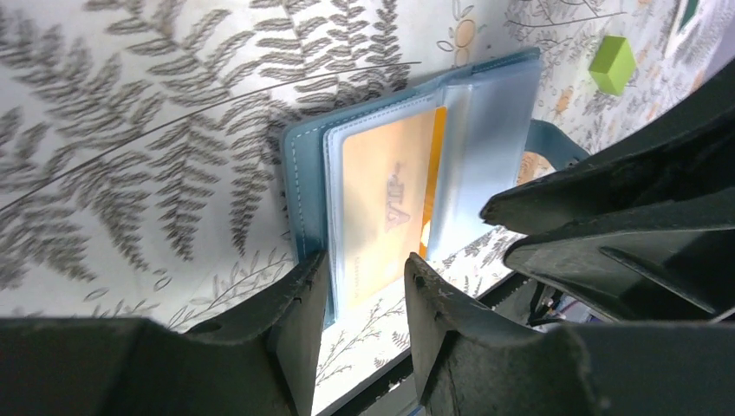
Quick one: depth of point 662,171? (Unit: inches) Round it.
6 inches

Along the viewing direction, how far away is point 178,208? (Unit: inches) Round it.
4 inches

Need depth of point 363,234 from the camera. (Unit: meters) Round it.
0.15 meters

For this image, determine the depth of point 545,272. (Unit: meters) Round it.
0.15 meters

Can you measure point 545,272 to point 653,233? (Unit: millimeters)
38 millimeters

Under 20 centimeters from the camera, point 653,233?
yes

